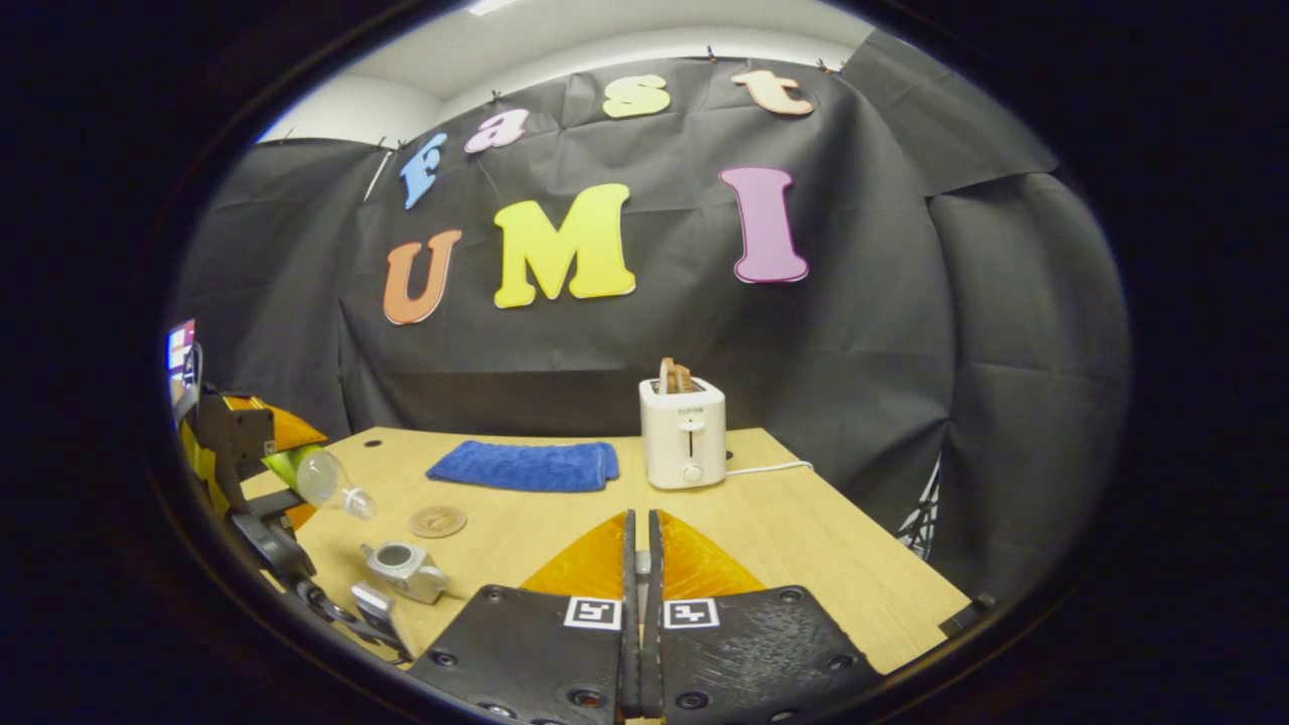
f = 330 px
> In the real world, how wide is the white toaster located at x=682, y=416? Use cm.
My estimate is 11.8 cm.
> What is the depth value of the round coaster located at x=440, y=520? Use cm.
It's roughly 38.5 cm from the lens.
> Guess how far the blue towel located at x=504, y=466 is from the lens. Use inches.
That's 22.7 in.
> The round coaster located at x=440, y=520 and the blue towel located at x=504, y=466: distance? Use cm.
Estimated: 20.1 cm.
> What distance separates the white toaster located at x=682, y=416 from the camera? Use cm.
The depth is 45.2 cm.
